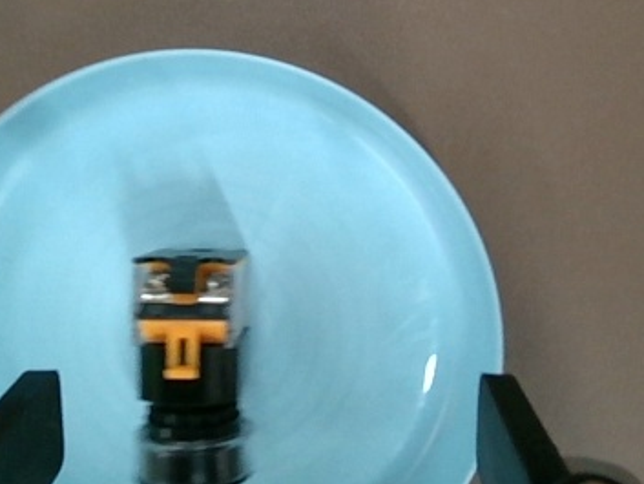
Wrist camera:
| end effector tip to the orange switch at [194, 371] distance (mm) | 42 |
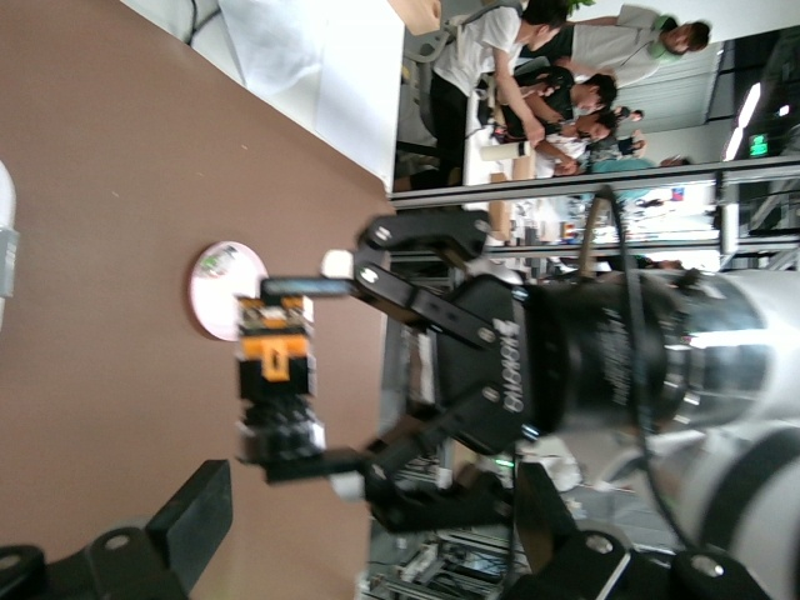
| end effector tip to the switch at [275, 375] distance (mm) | 55 |
